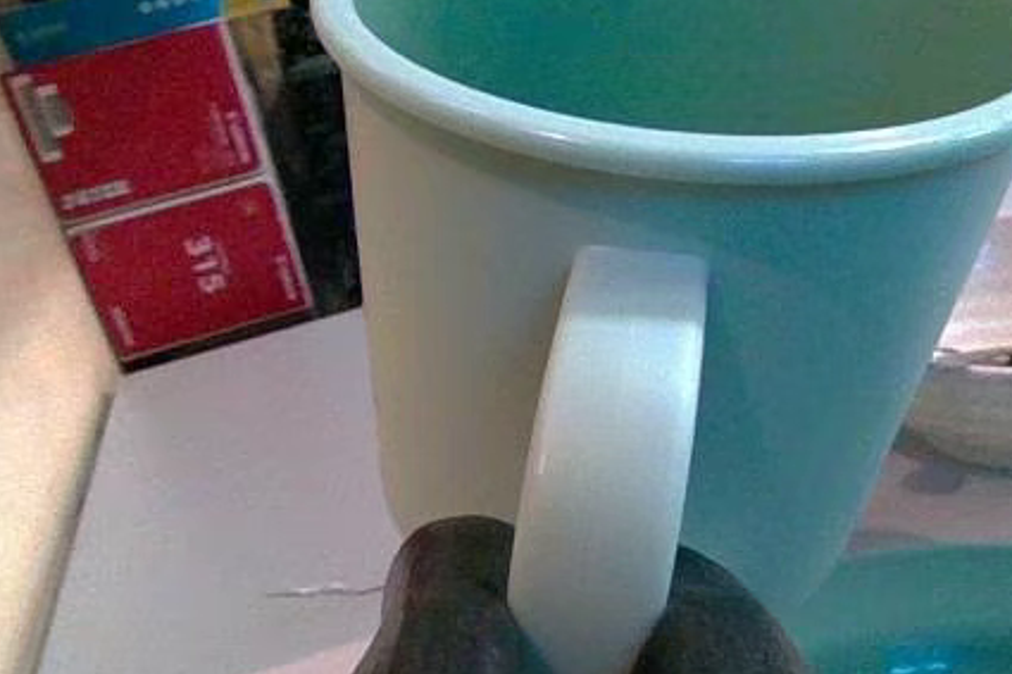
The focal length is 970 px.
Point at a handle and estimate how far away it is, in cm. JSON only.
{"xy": [610, 444], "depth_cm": 7.5}
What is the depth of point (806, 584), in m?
0.132
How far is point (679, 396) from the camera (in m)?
0.077
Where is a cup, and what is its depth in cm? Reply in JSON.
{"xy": [684, 153], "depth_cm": 7.8}
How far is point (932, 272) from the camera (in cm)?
9.6
